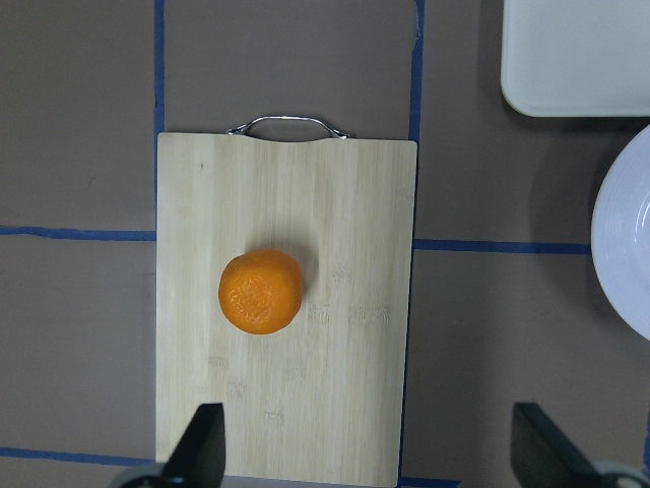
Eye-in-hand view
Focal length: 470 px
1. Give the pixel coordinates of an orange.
(261, 292)
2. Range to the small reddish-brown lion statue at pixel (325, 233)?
no small reddish-brown lion statue in this image
